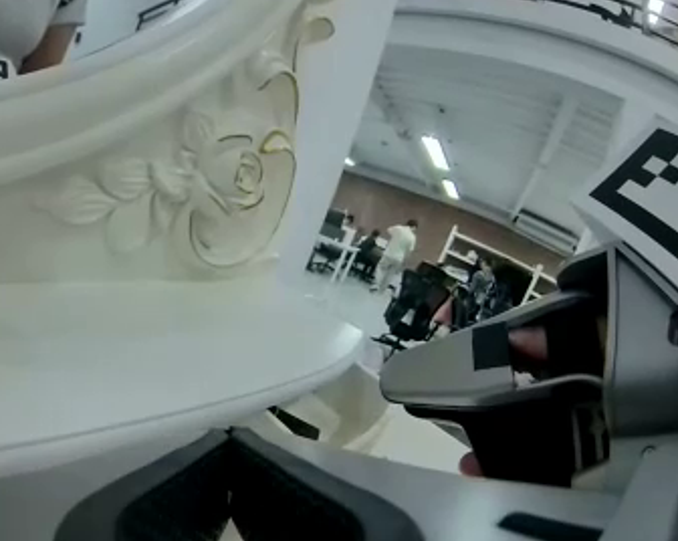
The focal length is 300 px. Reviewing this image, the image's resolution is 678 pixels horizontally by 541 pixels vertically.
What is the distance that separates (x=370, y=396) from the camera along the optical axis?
273mm

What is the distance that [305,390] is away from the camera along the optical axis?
0.609 ft

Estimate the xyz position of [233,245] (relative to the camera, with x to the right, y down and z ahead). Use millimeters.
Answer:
(-92, -23, 259)

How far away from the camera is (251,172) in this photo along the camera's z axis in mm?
221

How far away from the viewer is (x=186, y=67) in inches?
5.71

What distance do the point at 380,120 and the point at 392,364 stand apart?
447.6cm

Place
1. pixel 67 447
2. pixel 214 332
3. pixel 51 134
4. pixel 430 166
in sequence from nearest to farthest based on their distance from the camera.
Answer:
pixel 67 447 < pixel 51 134 < pixel 214 332 < pixel 430 166

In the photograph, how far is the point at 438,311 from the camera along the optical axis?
344.8 cm

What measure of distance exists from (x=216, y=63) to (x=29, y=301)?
187 mm

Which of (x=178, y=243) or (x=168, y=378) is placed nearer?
(x=168, y=378)

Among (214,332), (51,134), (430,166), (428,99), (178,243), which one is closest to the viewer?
(51,134)

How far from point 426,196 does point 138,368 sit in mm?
5066

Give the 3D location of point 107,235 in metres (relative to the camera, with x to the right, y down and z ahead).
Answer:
(-0.143, -0.024, 0.155)

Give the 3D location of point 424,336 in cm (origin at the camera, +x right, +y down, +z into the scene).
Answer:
(93.4, 69.0, 339.3)

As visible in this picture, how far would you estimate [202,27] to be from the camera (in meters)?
0.142

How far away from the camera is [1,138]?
0.074 metres

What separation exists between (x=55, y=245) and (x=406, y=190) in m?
5.056

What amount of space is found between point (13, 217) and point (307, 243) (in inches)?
15.20

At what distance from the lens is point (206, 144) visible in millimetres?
190

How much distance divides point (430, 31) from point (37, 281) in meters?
2.808

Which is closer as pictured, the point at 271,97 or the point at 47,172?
the point at 47,172

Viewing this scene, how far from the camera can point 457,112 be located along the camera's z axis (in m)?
3.541

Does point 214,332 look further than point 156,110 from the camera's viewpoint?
Yes
